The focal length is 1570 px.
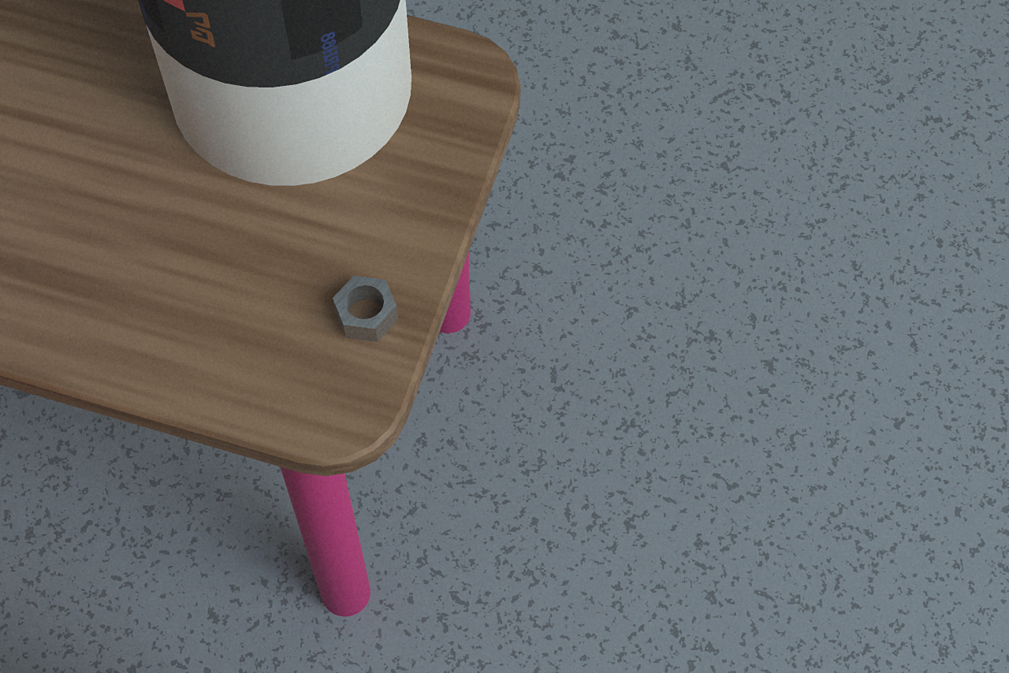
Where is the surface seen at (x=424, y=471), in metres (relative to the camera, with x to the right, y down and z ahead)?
(-0.025, 0.042, 0.492)

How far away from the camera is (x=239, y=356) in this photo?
35.8 centimetres

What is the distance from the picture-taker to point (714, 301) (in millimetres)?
521

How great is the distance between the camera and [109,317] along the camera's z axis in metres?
0.36

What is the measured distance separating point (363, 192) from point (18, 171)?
0.08 meters

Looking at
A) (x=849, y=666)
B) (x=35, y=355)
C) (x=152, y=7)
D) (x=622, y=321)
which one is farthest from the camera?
(x=622, y=321)

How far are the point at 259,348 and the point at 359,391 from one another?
0.03 meters

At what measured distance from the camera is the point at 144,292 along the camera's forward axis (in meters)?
0.37

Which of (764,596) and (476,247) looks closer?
(764,596)

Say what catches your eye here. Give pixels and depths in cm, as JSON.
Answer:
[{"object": "nut", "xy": [362, 292], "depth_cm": 36.2}]

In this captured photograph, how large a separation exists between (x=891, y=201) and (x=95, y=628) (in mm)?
296

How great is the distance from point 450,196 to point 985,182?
0.24 metres

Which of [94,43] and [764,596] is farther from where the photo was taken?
[764,596]

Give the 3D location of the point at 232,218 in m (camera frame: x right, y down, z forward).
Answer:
(-0.065, -0.028, 0.375)

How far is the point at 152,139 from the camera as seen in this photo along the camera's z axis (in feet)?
1.26

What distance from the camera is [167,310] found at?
1.193 feet

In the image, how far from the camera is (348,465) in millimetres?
349

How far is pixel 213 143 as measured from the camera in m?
0.37
